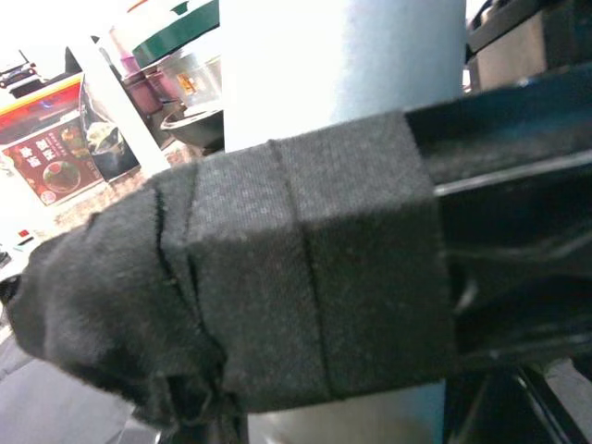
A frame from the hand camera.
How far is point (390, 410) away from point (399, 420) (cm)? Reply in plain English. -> approx 0.2 cm
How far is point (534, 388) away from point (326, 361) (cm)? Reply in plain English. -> approx 3.7 cm
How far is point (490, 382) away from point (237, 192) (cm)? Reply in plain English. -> approx 5.5 cm
